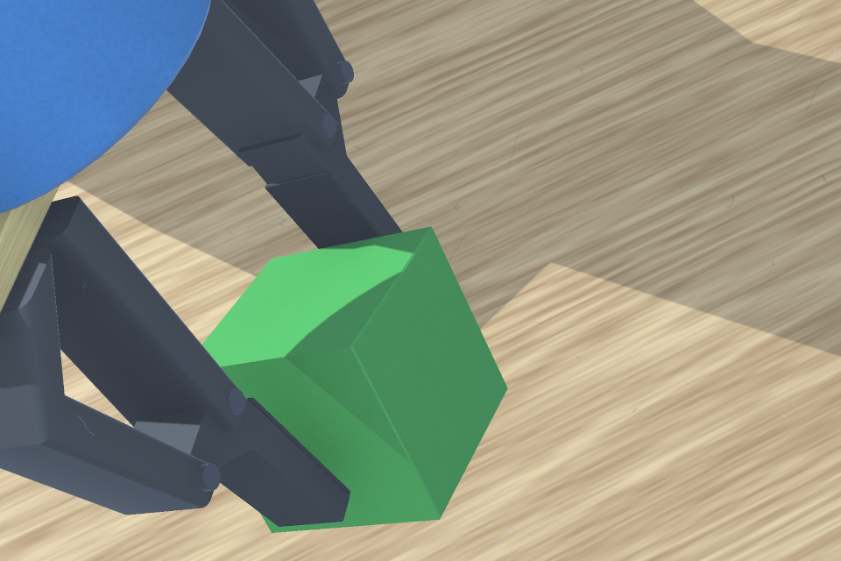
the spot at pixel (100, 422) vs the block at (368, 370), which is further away The block at (368, 370)
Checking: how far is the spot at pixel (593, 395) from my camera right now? 40.1 cm
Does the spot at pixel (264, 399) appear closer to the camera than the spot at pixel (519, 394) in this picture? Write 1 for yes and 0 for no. 1
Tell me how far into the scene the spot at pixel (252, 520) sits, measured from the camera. 38.7 cm
